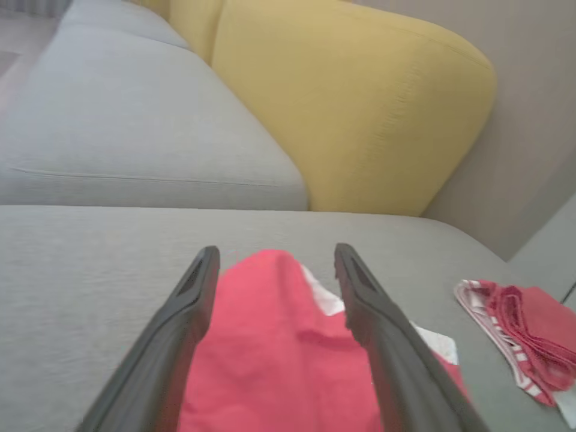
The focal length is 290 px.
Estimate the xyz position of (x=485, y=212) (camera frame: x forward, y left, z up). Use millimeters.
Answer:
(685, -452, 9)

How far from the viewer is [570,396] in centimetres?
31.4

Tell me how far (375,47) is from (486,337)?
0.52 m

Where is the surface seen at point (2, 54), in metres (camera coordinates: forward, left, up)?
(1.505, 1.571, 0.898)

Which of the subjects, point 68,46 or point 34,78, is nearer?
point 34,78

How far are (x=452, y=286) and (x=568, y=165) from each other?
1.363 feet

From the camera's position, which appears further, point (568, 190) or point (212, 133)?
point (568, 190)

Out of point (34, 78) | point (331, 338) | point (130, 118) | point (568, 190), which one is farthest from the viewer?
point (568, 190)

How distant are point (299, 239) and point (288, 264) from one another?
154 mm

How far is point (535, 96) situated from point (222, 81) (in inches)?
35.79

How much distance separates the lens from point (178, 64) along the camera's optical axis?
973 mm

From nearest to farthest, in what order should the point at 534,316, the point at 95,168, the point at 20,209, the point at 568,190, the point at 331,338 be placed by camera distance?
the point at 331,338 → the point at 20,209 → the point at 534,316 → the point at 95,168 → the point at 568,190

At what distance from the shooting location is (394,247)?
44.3 centimetres

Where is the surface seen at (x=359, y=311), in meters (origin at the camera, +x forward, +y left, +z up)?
(0.080, -0.020, -0.026)

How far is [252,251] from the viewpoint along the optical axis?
0.32m

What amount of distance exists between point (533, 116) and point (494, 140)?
3.20 inches

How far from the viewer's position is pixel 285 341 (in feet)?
0.54

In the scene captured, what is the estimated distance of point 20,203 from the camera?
373mm

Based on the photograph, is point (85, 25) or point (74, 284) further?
point (85, 25)

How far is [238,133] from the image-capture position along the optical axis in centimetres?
65.4

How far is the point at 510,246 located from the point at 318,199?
48.8 centimetres

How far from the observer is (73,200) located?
400mm

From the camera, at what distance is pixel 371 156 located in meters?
0.58
